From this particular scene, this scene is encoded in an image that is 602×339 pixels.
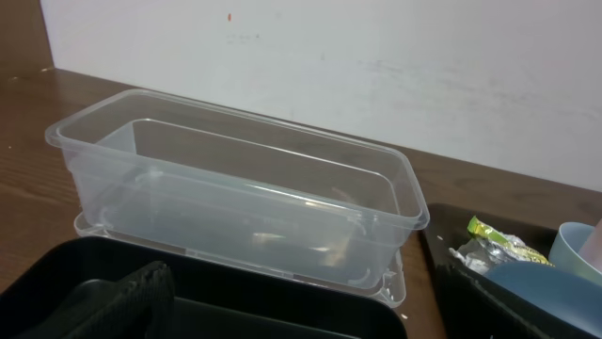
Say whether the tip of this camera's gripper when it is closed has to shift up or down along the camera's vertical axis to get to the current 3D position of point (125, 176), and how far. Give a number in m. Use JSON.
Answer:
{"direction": "up", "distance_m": 0.028}

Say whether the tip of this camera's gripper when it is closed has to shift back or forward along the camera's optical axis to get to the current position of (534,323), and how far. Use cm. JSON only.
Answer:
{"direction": "back", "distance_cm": 3.7}

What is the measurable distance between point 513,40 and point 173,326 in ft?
2.06

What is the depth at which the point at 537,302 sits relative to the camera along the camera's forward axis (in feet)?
0.99

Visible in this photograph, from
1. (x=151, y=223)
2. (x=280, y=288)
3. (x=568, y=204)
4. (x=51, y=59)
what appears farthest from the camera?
(x=51, y=59)

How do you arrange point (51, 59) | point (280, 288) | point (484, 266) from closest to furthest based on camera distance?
1. point (280, 288)
2. point (484, 266)
3. point (51, 59)

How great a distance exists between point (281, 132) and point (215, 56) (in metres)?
0.31

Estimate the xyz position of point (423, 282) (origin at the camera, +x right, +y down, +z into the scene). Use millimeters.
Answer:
(126, 119, 320)

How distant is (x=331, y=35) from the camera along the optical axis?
529 millimetres

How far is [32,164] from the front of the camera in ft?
1.18

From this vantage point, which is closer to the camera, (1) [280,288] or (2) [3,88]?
(1) [280,288]

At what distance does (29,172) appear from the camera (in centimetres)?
34.6

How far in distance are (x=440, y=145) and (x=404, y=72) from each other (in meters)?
0.17

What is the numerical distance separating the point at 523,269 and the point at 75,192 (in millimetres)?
478

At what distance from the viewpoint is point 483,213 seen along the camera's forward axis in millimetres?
458

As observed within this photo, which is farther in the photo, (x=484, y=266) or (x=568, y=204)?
(x=568, y=204)

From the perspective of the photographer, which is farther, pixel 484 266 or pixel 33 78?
pixel 33 78

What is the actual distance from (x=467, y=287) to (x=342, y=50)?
52.1 centimetres

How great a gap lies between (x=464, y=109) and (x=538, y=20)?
0.565 ft

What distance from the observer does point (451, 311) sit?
0.09 meters

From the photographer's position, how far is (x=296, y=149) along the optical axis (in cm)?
35.1

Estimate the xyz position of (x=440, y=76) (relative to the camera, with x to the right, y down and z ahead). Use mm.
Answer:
(246, -168, 546)

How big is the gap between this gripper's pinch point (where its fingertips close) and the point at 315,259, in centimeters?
19.3

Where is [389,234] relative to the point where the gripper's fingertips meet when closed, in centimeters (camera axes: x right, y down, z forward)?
(7.3, 2.0, 15.9)

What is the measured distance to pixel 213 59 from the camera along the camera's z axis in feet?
1.86

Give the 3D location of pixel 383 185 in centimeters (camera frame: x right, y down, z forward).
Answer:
(9.1, 1.8, 35.0)

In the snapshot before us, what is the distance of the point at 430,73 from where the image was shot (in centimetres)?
54.6
